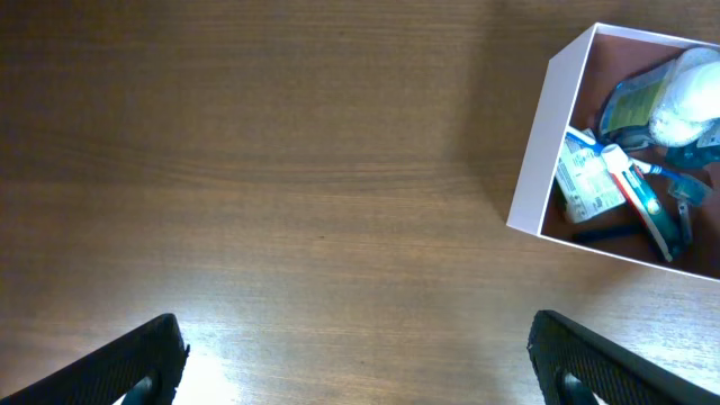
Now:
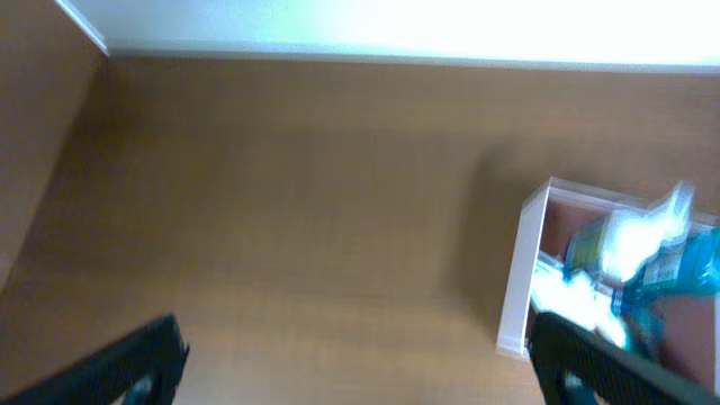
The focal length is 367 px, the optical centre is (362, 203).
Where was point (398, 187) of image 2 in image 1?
[389, 40]
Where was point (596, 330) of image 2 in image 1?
[626, 203]
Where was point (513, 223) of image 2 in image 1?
[537, 78]
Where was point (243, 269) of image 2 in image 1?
[212, 161]
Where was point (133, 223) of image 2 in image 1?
[71, 116]
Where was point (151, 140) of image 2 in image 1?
[59, 0]
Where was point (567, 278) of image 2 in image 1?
[600, 145]
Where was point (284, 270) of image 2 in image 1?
[259, 158]
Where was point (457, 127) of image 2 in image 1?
out of view
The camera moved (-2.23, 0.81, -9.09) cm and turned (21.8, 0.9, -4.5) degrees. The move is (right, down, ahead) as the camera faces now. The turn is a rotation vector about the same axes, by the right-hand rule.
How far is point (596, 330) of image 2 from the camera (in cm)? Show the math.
In image 1: (626, 203)
Lens distortion: small
Without the rotation = (626, 203) rotated by (-21.8, -0.9, 4.5) degrees = (633, 372)
Parallax in y = 372 - 330 = 42 px
Pixels from centre = 372 - 203 = 169 px
Depth = (focal length * move down - pixels from centre * move ahead) / parallax = (367 * 0.81 - 169 * (-9.09)) / 42 = (297.27 - (-1536.21)) / 42 = 1833.48 / 42 = 43.7 cm
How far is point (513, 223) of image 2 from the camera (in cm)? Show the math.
In image 1: (537, 78)
Lens distortion: small
Without the rotation = (537, 78) rotated by (-21.8, -0.9, 4.5) degrees = (526, 235)
Parallax in x = 526 - 513 = 13 px
Pixels from centre = 526 - 362 = 164 px
Depth = (focal length * move right - pixels from centre * move ahead) / parallax = (367 * (-2.23) - 164 * (-9.09)) / 13 = (-818.41 - (-1490.76)) / 13 = 672.35 / 13 = 51.7 cm
